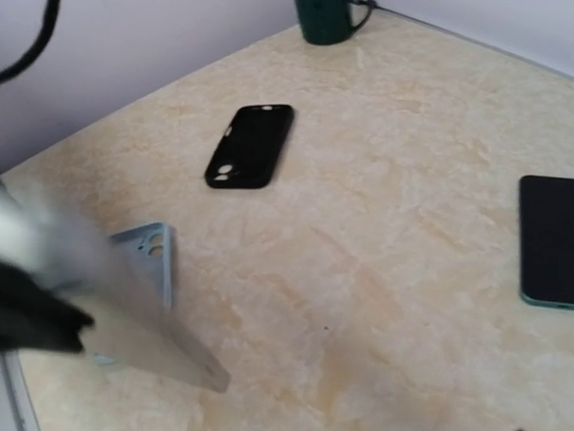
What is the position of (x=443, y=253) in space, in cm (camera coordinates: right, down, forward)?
(13.5, 3.3, 40.4)

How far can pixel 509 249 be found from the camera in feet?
1.289

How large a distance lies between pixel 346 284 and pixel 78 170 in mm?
400

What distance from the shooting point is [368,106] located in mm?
587

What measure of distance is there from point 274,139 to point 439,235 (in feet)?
0.755

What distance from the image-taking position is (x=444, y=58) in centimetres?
64.6

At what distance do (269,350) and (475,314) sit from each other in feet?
0.534

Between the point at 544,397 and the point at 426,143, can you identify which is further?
the point at 426,143

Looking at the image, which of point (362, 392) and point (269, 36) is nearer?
point (362, 392)

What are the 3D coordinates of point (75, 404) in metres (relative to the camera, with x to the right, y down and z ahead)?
(-0.172, 0.153, 0.357)

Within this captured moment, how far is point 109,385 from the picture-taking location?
366mm

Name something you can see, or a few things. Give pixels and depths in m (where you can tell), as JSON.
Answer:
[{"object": "held phone", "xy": [130, 322]}, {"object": "pale blue phone case", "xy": [147, 249], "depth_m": 0.472}]

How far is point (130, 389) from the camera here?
36.1cm

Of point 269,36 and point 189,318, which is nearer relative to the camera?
point 189,318

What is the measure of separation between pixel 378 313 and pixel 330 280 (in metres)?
0.053

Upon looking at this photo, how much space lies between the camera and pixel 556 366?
31.1 cm

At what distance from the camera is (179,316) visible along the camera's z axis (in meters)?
0.406

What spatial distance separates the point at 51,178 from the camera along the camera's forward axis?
0.604 m
